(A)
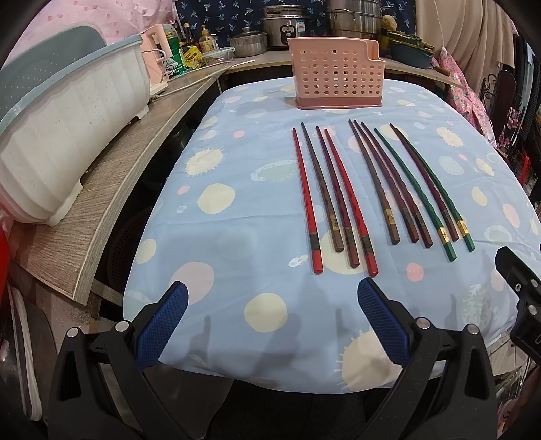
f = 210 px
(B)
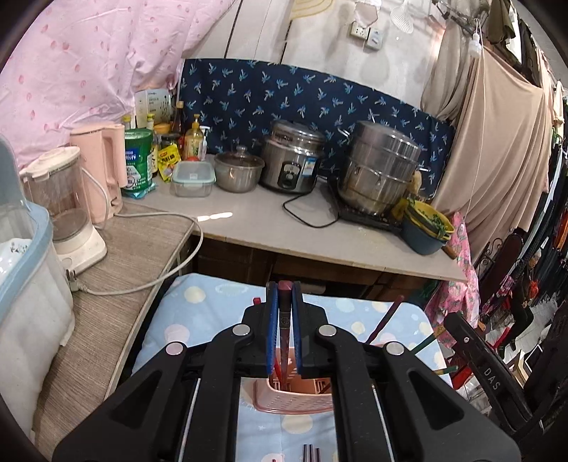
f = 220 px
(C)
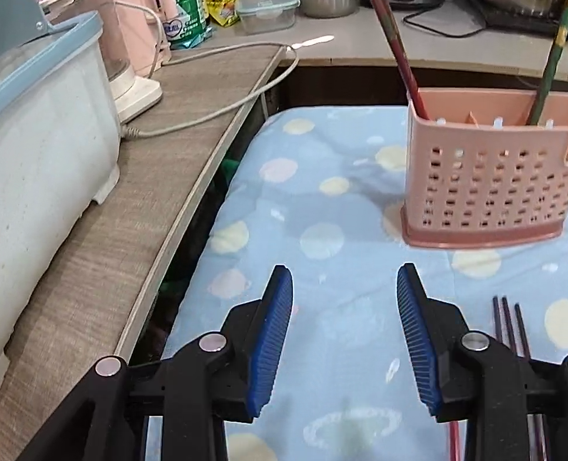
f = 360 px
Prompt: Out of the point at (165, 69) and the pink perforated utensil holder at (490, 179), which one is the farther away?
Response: the point at (165, 69)

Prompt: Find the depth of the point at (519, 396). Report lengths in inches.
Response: roughly 2.1in

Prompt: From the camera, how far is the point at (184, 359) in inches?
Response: roughly 3.1in

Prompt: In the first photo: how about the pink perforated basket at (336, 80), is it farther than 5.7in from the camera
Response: yes

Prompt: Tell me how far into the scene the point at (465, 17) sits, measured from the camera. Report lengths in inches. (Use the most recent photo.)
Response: roughly 27.9in

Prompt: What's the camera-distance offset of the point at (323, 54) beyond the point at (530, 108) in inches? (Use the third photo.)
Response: roughly 14.0in

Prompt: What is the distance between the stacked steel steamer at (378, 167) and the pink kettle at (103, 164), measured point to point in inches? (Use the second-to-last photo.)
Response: roughly 31.9in

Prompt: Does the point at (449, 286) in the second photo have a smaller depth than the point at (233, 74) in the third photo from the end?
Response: no

